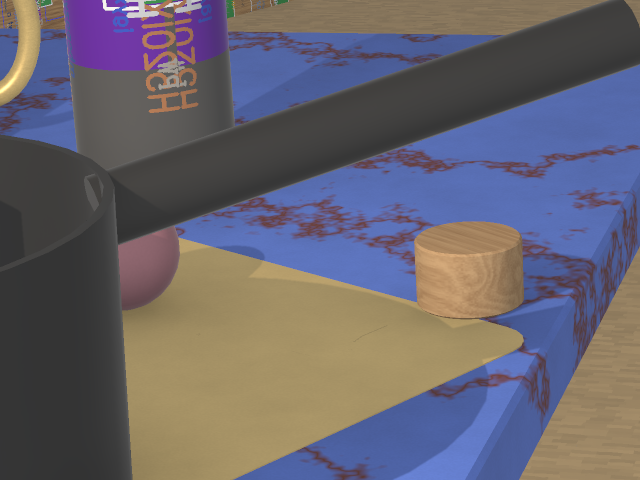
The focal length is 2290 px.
- What's the depth to the cylinder at (469,270) in cm? Use a full sentence.
- The scene depth at the cylinder at (469,270) is 79.0cm.
- From this vantage point, how far off is point (136,106) in cm? Use a full sentence.
- Looking through the camera, point (136,106) is about 91.1cm away.
- Find the distance between point (209,37) and the camera. Give it in cm. Use a full sentence.
- Relative to the camera, point (209,37) sits at a depth of 91.5cm.
- Point (568,402) vs point (632,25): how much deeper into the scene is the first in cm? Use a full sentence.
- Compared with point (632,25), point (568,402) is farther from the lens by 219.9cm.
- Point (276,23) or point (187,103), which one's closer? Use a full sentence.
- Of point (187,103) and point (276,23), the shallower in depth is point (187,103).
